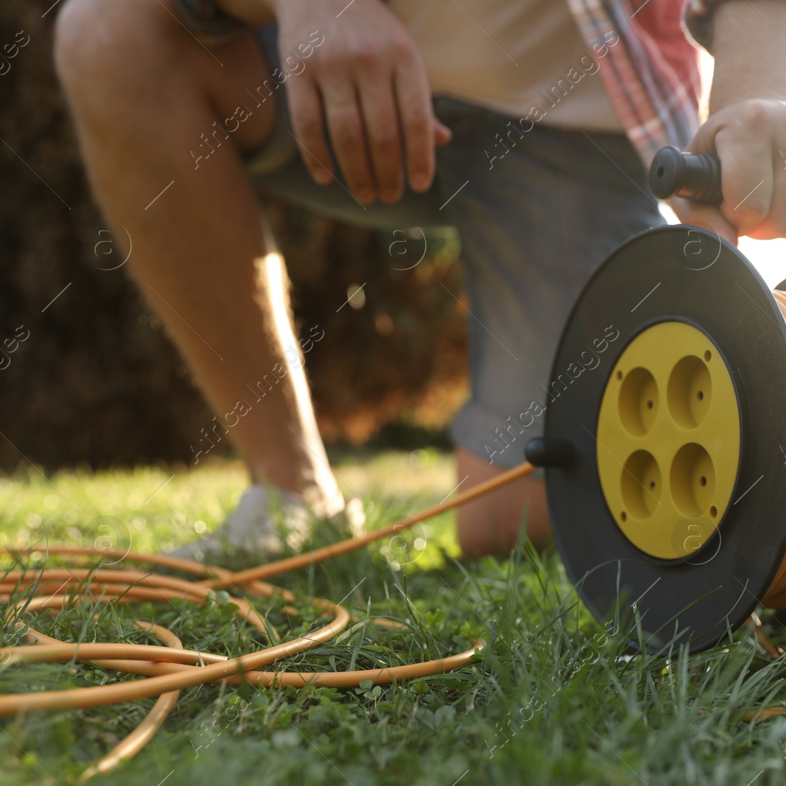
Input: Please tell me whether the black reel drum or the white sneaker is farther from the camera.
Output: white sneaker
